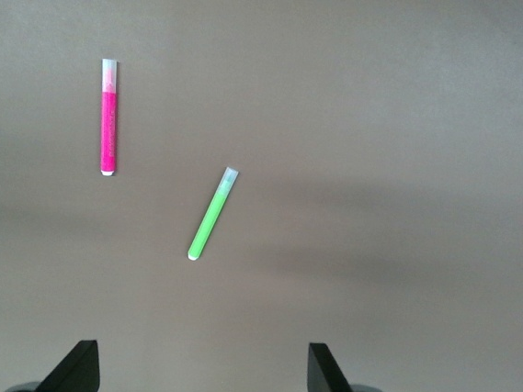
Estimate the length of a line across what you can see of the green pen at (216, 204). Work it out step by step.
Actual span ≈ 13.3 cm
Endpoints: (191, 259), (233, 169)
Span in the image = √((233 − 191)² + (259 − 169)²) = 99 px
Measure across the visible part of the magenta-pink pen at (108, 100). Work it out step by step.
Actual span ≈ 13.2 cm
Endpoints: (107, 175), (109, 60)
Span in the image = √((109 − 107)² + (175 − 60)²) = 115 px
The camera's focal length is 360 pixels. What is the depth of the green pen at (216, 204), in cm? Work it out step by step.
Distance from the camera = focal length × actual span / span in the image = 360 × 13.3 / 99 = 48.4 cm
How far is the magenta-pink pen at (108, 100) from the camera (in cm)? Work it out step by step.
Distance from the camera = focal length × actual span / span in the image = 360 × 13.2 / 115 = 41.3 cm
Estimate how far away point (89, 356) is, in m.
0.140
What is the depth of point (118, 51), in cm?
40.0
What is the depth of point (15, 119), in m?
0.423
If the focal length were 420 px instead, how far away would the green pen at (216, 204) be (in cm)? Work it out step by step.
Distance from the camera = focal length × actual span / span in the image = 420 × 13.3 / 99 = 56.4 cm
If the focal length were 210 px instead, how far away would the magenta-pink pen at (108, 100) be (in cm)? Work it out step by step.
Distance from the camera = focal length × actual span / span in the image = 210 × 13.2 / 115 = 24.1 cm
